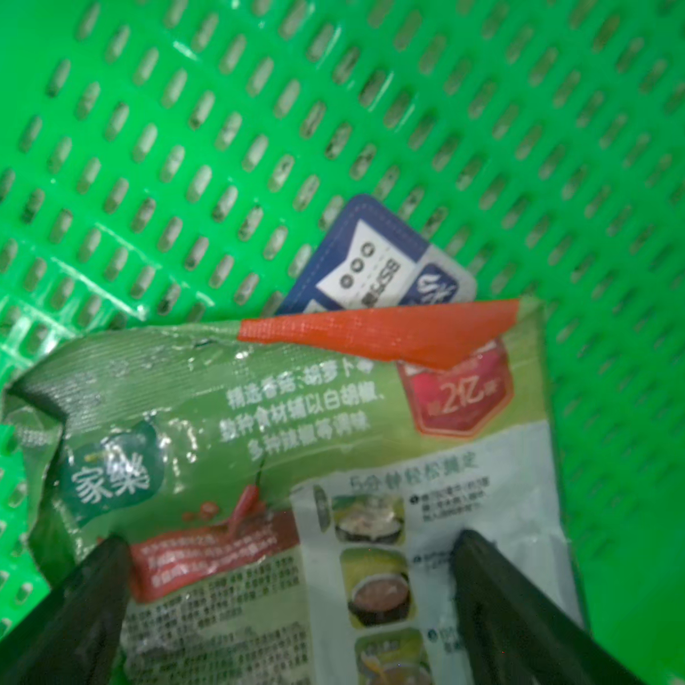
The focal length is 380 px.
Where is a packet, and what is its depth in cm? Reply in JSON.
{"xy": [289, 455], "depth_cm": 8.2}
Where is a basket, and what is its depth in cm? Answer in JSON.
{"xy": [22, 174], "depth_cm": 8.0}
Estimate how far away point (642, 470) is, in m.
0.092
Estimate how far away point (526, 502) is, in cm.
8.3
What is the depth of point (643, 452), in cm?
9.2
